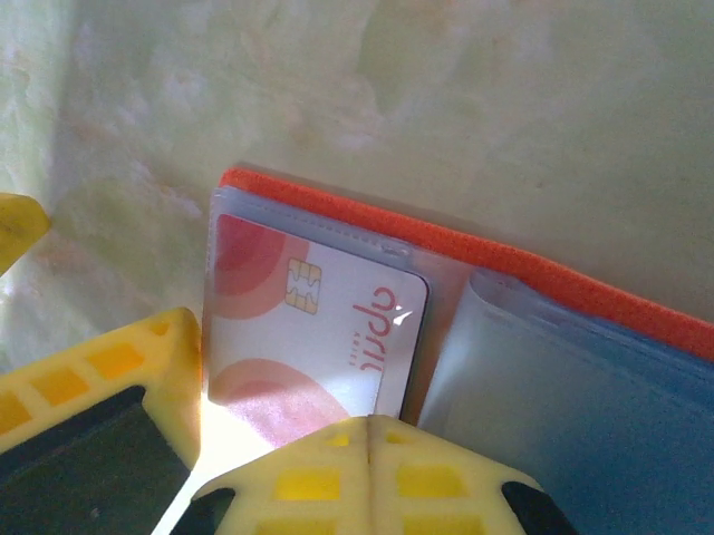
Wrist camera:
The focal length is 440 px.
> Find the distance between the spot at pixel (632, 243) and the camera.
Looks like 6.6 cm.
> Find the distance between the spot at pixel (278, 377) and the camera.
Looks like 10.7 cm.
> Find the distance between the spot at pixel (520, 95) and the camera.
Looks like 7.1 cm.
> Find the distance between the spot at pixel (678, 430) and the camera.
Looks like 6.3 cm.
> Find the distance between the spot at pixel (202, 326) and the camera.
Looks like 11.9 cm.
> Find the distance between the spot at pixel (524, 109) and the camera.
Looks like 7.1 cm.
